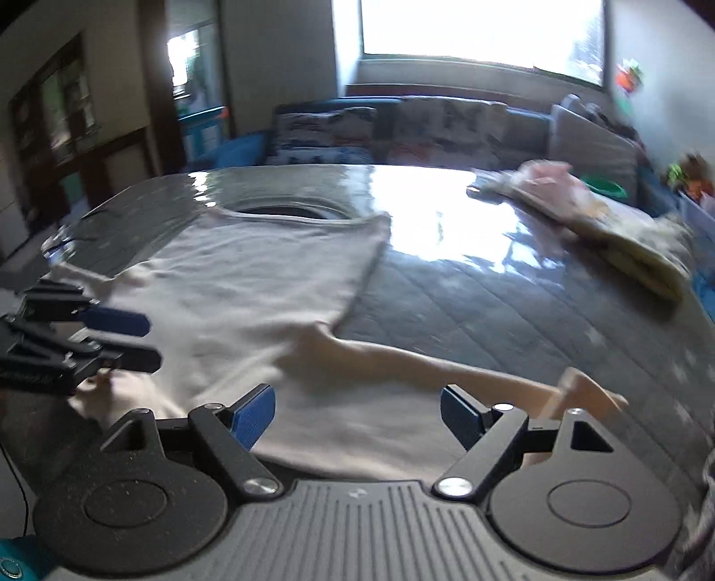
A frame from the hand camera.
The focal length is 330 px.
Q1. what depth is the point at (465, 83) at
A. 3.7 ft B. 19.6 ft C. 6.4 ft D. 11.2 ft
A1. C. 6.4 ft

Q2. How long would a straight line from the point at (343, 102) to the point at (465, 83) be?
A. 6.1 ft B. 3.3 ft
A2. B. 3.3 ft

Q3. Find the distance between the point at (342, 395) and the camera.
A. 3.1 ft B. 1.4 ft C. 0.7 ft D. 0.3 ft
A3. C. 0.7 ft

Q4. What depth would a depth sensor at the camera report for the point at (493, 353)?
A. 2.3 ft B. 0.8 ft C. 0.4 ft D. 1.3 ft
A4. B. 0.8 ft

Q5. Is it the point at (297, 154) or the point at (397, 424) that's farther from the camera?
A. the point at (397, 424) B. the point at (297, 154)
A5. B. the point at (297, 154)

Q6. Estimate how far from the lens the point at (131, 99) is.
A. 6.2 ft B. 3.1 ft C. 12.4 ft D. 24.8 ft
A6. A. 6.2 ft

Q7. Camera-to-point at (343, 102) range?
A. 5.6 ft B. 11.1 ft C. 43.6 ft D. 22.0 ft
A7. A. 5.6 ft

